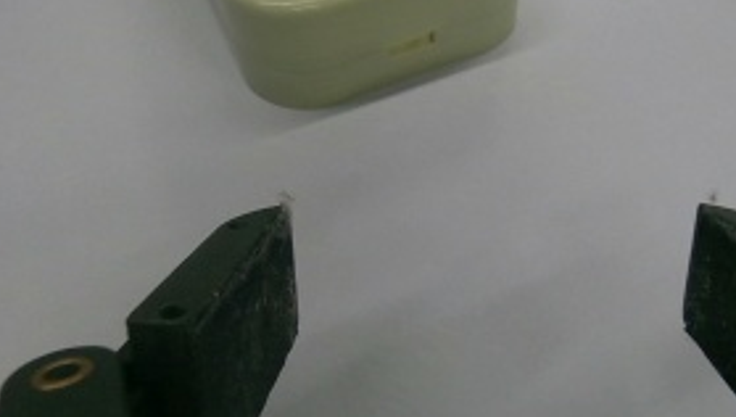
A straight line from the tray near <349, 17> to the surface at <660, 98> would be ninety-one millimetres long.
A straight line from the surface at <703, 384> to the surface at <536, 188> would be fifty-eight millimetres long.
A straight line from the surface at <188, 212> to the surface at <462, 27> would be eighty-eight millimetres long.
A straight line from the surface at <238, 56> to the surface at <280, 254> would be eighty-six millimetres long.
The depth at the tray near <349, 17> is one hundred forty-two millimetres.
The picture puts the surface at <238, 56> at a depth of one hundred sixty millimetres.
